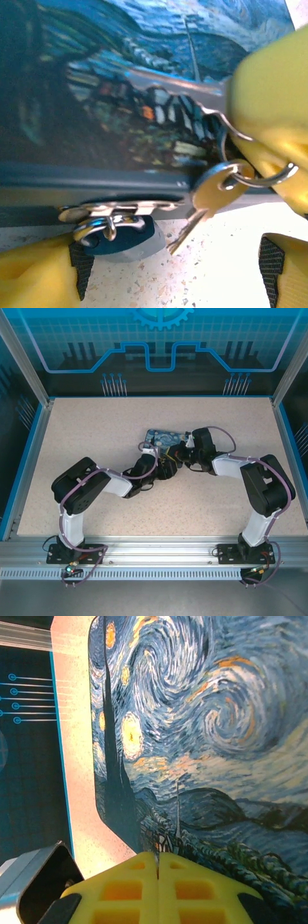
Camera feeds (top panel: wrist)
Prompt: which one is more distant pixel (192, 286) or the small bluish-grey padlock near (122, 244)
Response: Pixel (192, 286)

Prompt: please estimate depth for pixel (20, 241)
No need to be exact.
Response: 9 centimetres

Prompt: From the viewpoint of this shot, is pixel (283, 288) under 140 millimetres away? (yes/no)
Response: Yes

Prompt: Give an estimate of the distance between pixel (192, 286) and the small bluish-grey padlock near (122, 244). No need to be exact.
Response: 6 centimetres

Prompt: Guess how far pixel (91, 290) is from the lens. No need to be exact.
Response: 10 centimetres

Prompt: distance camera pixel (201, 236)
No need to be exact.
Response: 14 centimetres

